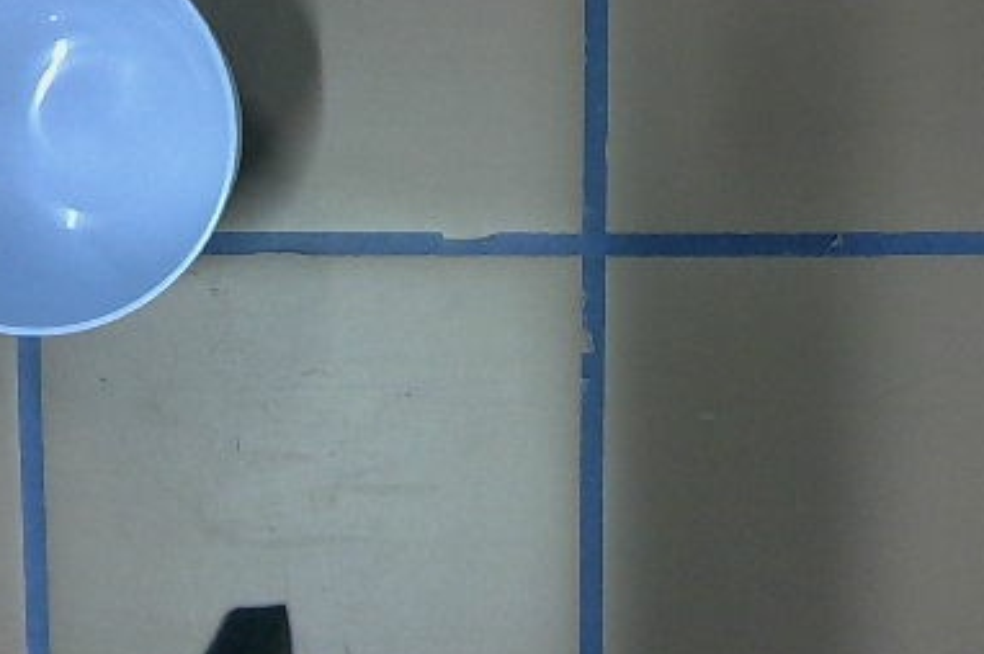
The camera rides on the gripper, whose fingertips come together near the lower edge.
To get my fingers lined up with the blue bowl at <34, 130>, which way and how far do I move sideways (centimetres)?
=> Maybe 22.4 cm left.
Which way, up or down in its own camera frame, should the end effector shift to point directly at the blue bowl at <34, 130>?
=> Up, in the image.
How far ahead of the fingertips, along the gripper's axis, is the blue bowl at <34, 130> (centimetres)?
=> 33.0 cm forward.
